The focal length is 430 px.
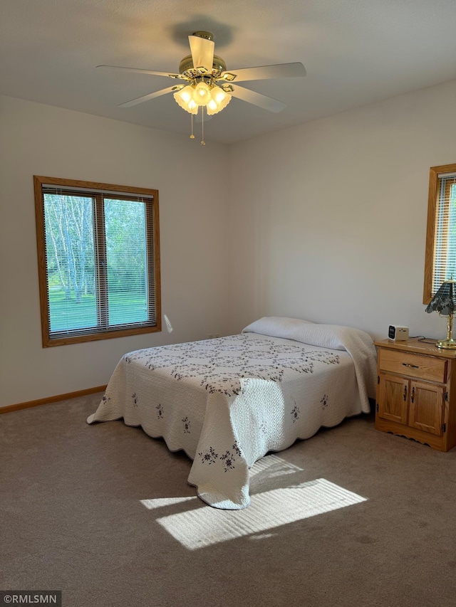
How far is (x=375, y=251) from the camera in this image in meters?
3.74

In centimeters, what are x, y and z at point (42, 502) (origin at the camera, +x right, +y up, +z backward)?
(-101, -108, -232)

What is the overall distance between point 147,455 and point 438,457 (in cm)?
193

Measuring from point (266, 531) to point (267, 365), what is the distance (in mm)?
1218

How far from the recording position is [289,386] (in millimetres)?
2920

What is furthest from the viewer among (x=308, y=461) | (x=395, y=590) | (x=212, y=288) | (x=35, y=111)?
(x=212, y=288)

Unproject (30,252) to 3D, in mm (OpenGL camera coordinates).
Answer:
(-1705, 444, -3686)

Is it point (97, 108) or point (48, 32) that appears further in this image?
point (97, 108)

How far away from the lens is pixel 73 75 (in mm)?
3039

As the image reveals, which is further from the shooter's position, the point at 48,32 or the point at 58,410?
the point at 58,410

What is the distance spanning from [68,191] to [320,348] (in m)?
2.66

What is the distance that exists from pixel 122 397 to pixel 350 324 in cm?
213

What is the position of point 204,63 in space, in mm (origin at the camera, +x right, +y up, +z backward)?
(-129, 1298, -2303)

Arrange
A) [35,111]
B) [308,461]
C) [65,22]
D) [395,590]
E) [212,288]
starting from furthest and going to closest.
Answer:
[212,288] → [35,111] → [308,461] → [65,22] → [395,590]

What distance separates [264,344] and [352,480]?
5.02ft

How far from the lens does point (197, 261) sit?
486 cm

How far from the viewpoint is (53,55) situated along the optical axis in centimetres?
274

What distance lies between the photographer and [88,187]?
156 inches

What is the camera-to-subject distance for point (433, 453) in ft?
9.41

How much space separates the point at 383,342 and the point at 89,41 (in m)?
2.82

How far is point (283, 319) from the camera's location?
425 cm

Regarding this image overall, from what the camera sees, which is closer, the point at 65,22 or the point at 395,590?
the point at 395,590

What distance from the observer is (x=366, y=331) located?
383 cm
